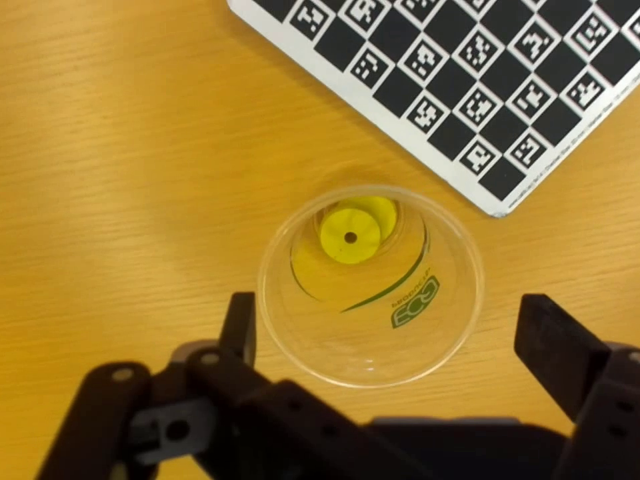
(1) Between the spot at pixel (16, 296) and the spot at pixel (135, 461), how far is it in centimetres? Digits only.
Solution: 29.8
(2) depth of the spot at pixel (317, 198)
Answer in centimetres. Digits only.
Solution: 30.5
(3) Depth of the spot at pixel (184, 371) from the viewer in centimetres? Digits only.
Solution: 11.2
(4) Work out how far the spot at pixel (467, 329) is from the camera's viewpoint. Answer in centimetres. Digits only.
Solution: 33.2
(5) Tell me the distance between the spot at pixel (188, 381) and the spot at pixel (184, 371). Answer in centimetres. Digits only.
Solution: 0.3
(6) Compute the depth of the spot at pixel (188, 381) in camera coordinates. Answer in centimetres. Digits only.
Solution: 11.0
